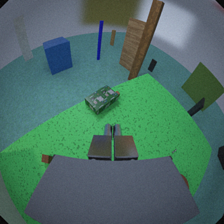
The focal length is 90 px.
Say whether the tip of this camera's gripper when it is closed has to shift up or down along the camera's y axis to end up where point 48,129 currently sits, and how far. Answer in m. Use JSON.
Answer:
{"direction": "down", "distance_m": 0.044}

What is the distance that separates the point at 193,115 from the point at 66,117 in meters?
2.242

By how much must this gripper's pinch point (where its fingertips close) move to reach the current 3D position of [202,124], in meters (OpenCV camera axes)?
(2.029, 0.255, 1.266)

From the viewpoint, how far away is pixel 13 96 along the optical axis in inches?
44.08

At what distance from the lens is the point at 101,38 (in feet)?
4.799

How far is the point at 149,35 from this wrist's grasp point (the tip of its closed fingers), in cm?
131.2

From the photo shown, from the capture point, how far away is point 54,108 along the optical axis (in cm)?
114.9

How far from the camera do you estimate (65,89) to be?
134.0cm

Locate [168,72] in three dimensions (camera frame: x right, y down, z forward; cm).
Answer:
(158.2, -109.0, 216.4)

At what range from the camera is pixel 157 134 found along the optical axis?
0.373m

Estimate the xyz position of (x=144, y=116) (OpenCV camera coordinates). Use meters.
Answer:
(0.146, 0.019, 0.412)

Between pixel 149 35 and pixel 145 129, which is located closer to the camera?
pixel 145 129

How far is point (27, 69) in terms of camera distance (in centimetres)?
154.0

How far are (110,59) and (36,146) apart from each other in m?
2.182

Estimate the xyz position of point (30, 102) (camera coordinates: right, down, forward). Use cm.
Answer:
(-133.0, -15.9, 113.0)

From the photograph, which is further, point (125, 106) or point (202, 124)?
point (202, 124)

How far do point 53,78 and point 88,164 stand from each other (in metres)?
1.862

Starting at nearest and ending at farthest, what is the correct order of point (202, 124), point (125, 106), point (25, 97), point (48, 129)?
point (48, 129) → point (125, 106) → point (25, 97) → point (202, 124)

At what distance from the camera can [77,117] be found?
36.3 centimetres

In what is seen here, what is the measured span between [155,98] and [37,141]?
60.2 cm

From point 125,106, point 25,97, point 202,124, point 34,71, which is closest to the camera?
point 125,106

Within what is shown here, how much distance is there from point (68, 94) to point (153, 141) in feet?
4.331

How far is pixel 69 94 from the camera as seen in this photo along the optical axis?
130.4 cm

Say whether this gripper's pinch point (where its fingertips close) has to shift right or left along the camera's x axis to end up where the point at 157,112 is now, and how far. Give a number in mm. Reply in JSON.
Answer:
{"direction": "right", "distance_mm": 227}

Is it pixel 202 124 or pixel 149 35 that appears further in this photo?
pixel 202 124

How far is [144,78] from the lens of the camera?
1.852 feet

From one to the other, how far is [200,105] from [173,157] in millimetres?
1148
